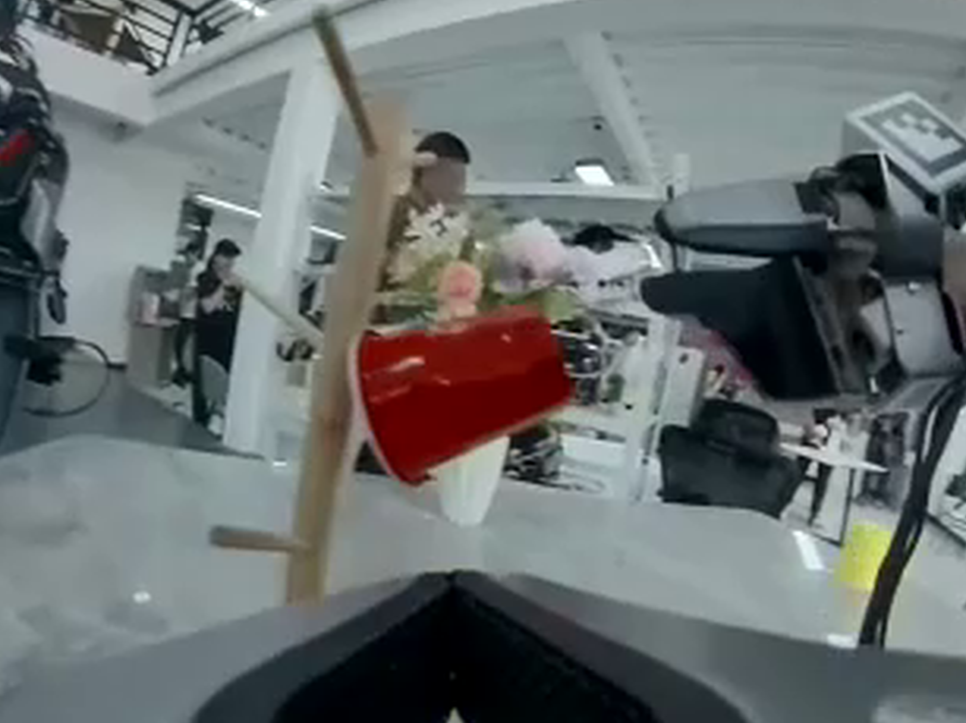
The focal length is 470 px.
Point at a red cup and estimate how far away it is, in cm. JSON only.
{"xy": [442, 391], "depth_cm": 18.2}
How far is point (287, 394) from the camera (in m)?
2.760
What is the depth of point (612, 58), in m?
2.329
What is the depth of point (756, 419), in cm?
142.9
